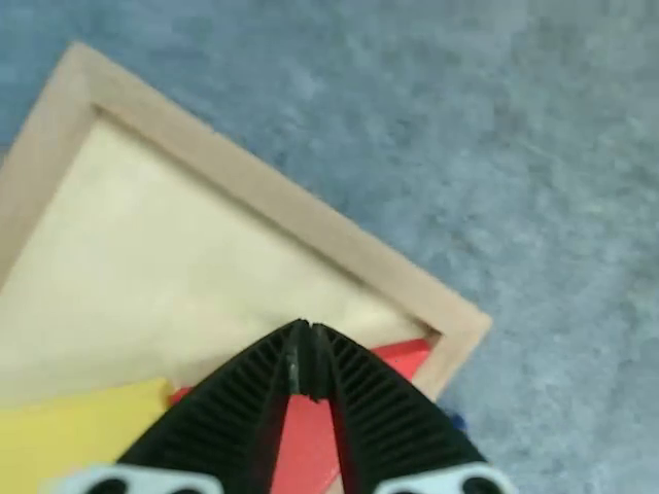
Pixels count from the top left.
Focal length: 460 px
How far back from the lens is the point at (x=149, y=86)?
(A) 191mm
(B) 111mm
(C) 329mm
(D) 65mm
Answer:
(B) 111mm
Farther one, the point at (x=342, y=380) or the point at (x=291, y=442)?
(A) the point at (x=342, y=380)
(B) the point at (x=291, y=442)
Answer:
(B) the point at (x=291, y=442)
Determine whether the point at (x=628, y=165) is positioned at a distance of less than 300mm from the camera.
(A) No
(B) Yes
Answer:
(B) Yes
